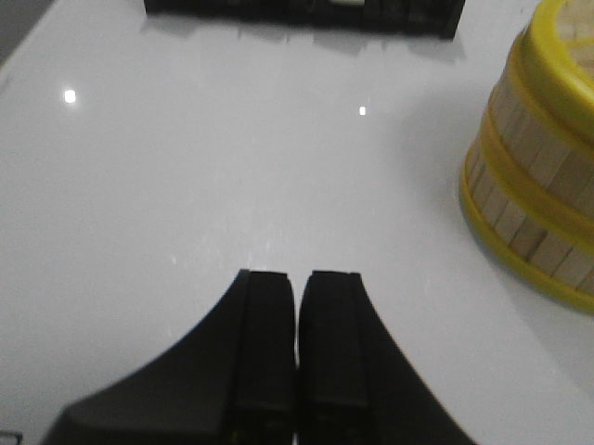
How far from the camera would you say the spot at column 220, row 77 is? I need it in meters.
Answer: 0.526 metres
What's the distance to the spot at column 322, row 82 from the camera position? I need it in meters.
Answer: 0.529 metres
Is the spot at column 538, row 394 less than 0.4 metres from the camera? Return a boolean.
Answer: true
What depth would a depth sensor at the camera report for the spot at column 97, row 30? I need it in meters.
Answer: 0.580 metres
